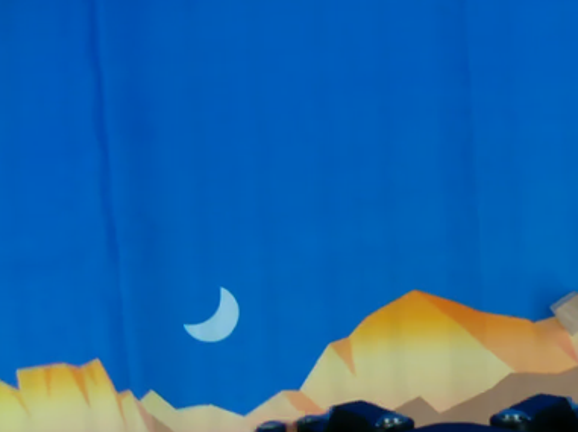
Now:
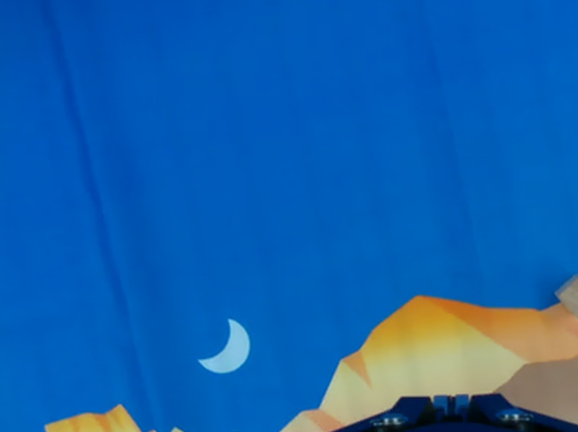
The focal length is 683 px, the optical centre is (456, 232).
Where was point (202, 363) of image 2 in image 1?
[187, 328]
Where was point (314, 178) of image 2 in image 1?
[327, 159]
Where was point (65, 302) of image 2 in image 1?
[55, 249]
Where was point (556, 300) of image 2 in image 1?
[550, 314]
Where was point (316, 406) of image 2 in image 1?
[296, 388]
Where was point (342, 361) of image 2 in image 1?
[329, 345]
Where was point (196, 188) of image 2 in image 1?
[205, 152]
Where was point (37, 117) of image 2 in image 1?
[51, 57]
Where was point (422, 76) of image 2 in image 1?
[449, 73]
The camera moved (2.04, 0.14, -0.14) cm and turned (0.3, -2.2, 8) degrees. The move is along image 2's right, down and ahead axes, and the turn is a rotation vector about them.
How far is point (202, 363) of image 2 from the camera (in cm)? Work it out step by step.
In image 1: (187, 328)
Lens distortion: small
With the camera's turn undone = (187, 328) rotated by (-0.3, 2.2, -8) degrees = (232, 365)
Disparity in x = 232 - 202 = 30 px
Pixels from centre = 232 - 456 = -224 px
Depth = (focal length * move right - pixels from centre * move ahead) / disparity = (683 * 2.04 - (-224) * (-0.14)) / 30 = (1393.32 - 31.36) / 30 = 1361.96 / 30 = 45.4 cm
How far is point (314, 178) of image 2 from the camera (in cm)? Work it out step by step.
In image 1: (327, 159)
Lens distortion: small
With the camera's turn undone = (327, 159) rotated by (-0.3, 2.2, -8) degrees = (345, 180)
Disparity in x = 345 - 314 = 31 px
Pixels from centre = 345 - 456 = -111 px
Depth = (focal length * move right - pixels from centre * move ahead) / disparity = (683 * 2.04 - (-111) * (-0.14)) / 31 = (1393.32 - 15.54) / 31 = 1377.78 / 31 = 44.4 cm
